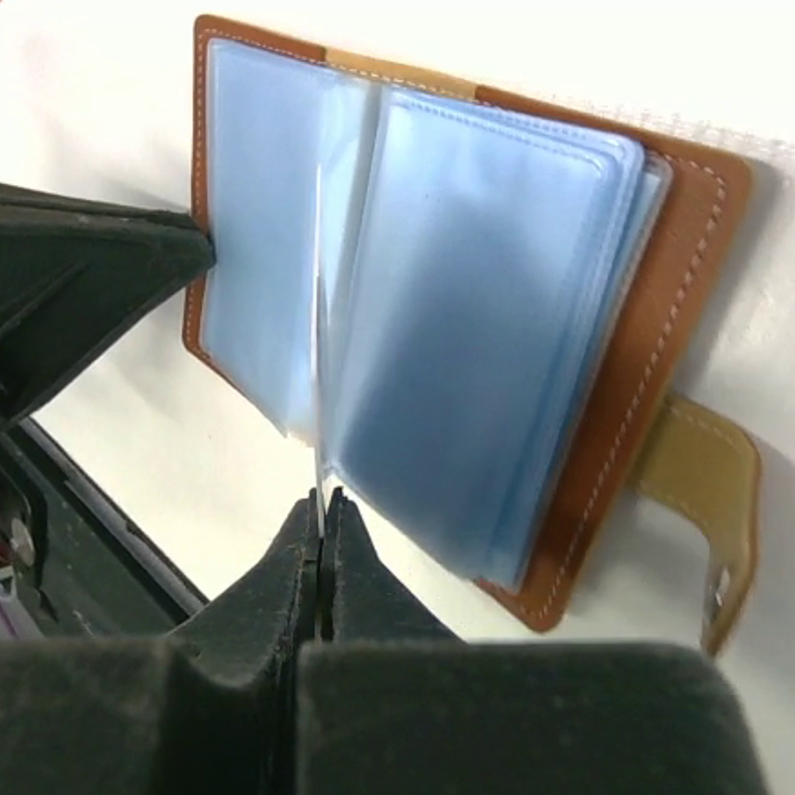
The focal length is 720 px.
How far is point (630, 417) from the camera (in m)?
0.13
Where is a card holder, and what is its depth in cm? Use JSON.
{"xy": [392, 131], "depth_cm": 15.5}
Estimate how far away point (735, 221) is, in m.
0.12
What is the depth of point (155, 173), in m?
0.24
